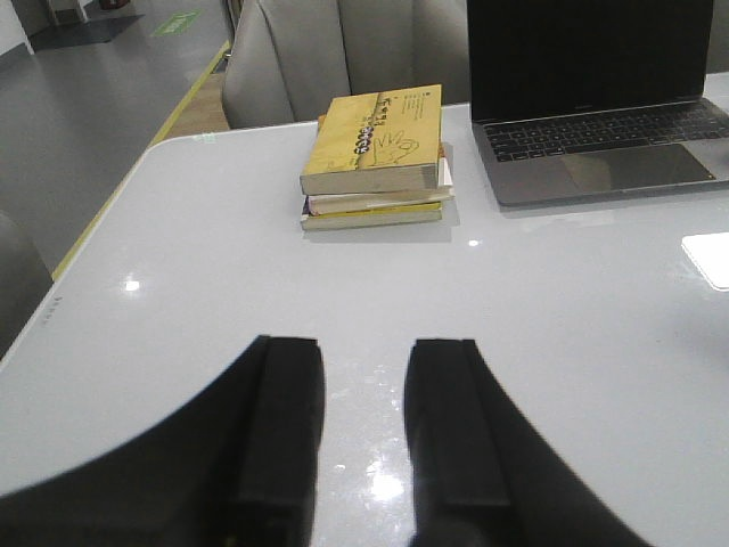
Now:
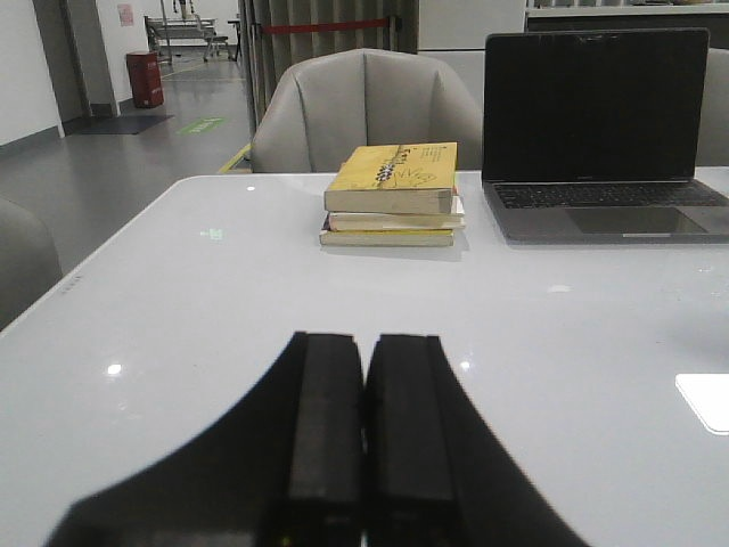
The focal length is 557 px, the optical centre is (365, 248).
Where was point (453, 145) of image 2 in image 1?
[437, 89]
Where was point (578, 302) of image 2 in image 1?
[574, 290]
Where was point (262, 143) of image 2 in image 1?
[233, 83]
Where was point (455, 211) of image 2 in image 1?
[442, 182]
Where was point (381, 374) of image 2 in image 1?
on the gripper
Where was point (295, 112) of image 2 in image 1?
[264, 42]
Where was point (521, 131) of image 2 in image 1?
[511, 63]
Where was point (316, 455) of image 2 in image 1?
on the gripper
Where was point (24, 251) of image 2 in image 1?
[1, 257]
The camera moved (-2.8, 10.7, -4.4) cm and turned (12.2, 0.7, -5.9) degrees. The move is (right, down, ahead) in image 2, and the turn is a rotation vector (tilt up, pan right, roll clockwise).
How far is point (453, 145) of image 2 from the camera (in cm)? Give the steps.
Same point in image 1: (437, 89)
Lens distortion: small
Without the rotation = (437, 89) rotated by (-12.2, -0.7, 5.9) degrees = (437, 219)
Parallax in y = 219 - 145 = 74 px
Pixels from centre = 219 - 248 = -29 px
Depth = (focal length · move down - pixels from centre · move ahead) / parallax = (557 · 10.7 - (-29) · (-4.4)) / 74 = (5959.9 - 127.6) / 74 = 5832.3 / 74 = 78.8 cm
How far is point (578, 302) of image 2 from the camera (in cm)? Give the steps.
Same point in image 1: (574, 290)
Lens distortion: small
Without the rotation = (574, 290) rotated by (-12.2, -0.7, 5.9) degrees = (563, 435)
Parallax in y = 435 - 302 = 133 px
Pixels from centre = 435 - 248 = 187 px
Depth = (focal length · move down - pixels from centre · move ahead) / parallax = (557 · 10.7 - 187 · (-4.4)) / 133 = (5959.9 - (-822.8)) / 133 = 6782.7 / 133 = 51.0 cm
